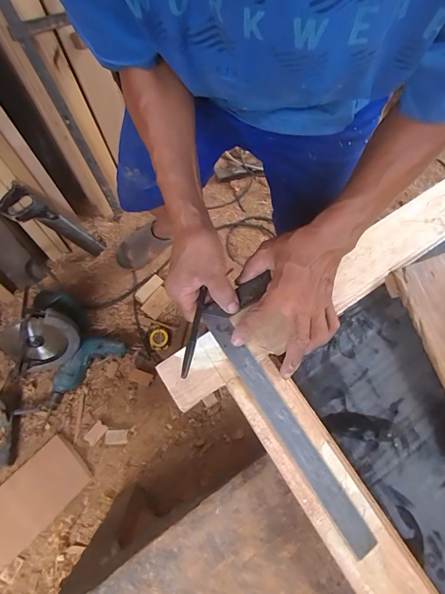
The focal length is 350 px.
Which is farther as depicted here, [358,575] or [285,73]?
[358,575]

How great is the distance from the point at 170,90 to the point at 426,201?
37.8cm

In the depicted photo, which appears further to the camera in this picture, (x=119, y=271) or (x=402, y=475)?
(x=119, y=271)

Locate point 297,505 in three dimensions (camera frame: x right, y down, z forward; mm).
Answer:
(85, 236, 413)

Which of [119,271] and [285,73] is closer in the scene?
[285,73]

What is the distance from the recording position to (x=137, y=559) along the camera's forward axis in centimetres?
38.9

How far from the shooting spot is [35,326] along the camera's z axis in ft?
3.01

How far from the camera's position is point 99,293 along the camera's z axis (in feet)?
3.63

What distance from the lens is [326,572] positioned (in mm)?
396

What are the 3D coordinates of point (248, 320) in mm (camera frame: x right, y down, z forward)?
(29, 26, 402)

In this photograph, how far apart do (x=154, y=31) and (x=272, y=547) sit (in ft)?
1.78

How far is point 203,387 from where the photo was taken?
410mm

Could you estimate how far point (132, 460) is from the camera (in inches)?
36.99

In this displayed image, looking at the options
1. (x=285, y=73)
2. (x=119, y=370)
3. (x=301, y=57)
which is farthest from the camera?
(x=119, y=370)

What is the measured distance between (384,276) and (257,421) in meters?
0.25

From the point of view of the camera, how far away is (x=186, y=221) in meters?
0.40

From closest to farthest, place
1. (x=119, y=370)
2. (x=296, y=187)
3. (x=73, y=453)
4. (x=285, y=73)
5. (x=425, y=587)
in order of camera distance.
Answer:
1. (x=285, y=73)
2. (x=425, y=587)
3. (x=296, y=187)
4. (x=73, y=453)
5. (x=119, y=370)

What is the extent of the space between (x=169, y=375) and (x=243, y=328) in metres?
0.10

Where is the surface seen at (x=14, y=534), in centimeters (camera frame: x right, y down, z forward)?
(-49.5, 56.1, 85.3)

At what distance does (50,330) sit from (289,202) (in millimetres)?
703

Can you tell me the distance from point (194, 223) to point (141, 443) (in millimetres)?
759

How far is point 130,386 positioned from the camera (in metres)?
1.02

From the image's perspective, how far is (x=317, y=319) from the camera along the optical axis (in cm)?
40.3
